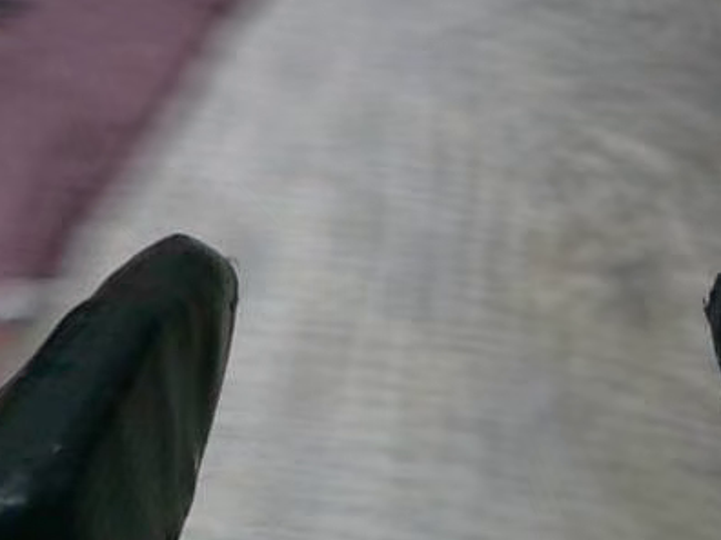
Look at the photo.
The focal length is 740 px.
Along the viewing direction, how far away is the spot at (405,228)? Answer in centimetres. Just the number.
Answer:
56.8
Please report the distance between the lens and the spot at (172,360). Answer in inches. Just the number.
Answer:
3.1
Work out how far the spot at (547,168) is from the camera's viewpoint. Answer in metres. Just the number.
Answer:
0.616
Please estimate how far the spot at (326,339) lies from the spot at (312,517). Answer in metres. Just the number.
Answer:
0.122
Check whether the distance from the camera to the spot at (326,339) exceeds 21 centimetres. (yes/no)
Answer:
yes
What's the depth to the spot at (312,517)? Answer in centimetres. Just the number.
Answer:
41.8
